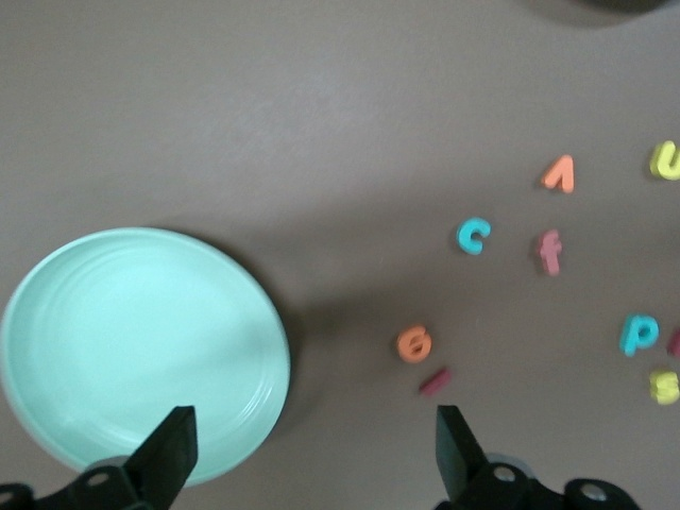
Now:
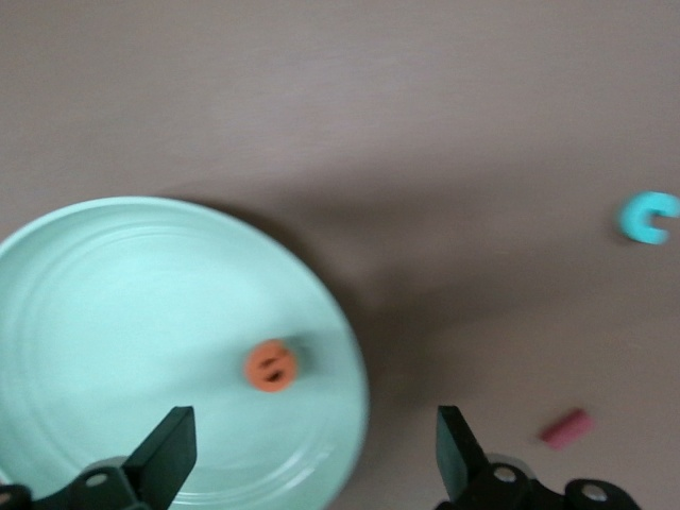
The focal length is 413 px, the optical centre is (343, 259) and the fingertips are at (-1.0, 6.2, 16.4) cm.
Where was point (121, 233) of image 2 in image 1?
[118, 254]
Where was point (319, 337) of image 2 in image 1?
[264, 333]
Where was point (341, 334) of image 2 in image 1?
[277, 329]
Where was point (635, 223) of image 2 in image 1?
[466, 240]
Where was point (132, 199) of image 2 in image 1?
[126, 230]
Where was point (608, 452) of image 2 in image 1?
[466, 397]
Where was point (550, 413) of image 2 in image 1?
[425, 371]
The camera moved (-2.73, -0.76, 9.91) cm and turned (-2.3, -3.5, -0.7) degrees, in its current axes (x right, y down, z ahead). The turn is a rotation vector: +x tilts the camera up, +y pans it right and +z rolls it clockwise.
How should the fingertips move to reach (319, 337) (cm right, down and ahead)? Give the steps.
In image 1: (264, 333)
Lens distortion: small
With the camera's turn undone = (264, 333) rotated by (2.3, 3.5, 0.7) degrees = (290, 315)
Disparity in x = 290 - 319 = -29 px
Pixels from centre = 290 - 343 = -53 px
Depth = (focal length · move right - pixels from centre · move ahead) / disparity = (413 · (-2.73) - (-53) · 9.91) / (-29) = (-1127.49 - (-525.23)) / (-29) = -602.26 / (-29) = 20.8 cm
Right of the camera = (x - centre x) · depth / focal length = (319 - 343) · 20.8 / 413 = -1.2 cm
Down from the camera = (y - centre y) · depth / focal length = (337 - 259) · 20.8 / 413 = 3.9 cm
Offset = (right, down, depth) - fingertips = (-1.2, 3.9, 20.8) - (-1.0, 6.2, 16.4) = (-0.2, -2.3, 4.4) cm
Would the fingertips close on that exact spot? no
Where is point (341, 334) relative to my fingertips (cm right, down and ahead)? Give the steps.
In image 1: (277, 329)
Lens distortion: small
With the camera's turn undone = (277, 329) rotated by (2.3, 3.5, 0.7) degrees = (302, 311)
Disparity in x = 302 - 341 = -39 px
Pixels from centre = 302 - 343 = -41 px
Depth = (focal length · move right - pixels from centre · move ahead) / disparity = (413 · (-2.73) - (-41) · 9.91) / (-39) = (-1127.49 - (-406.31)) / (-39) = -721.18 / (-39) = 18.5 cm
Right of the camera = (x - centre x) · depth / focal length = (341 - 343) · 18.5 / 413 = -0.1 cm
Down from the camera = (y - centre y) · depth / focal length = (334 - 259) · 18.5 / 413 = 3.4 cm
Offset = (right, down, depth) - fingertips = (-0.1, 3.4, 18.5) - (-1.0, 6.2, 16.4) = (0.9, -2.8, 2.1) cm
Would the fingertips close on that exact spot? no
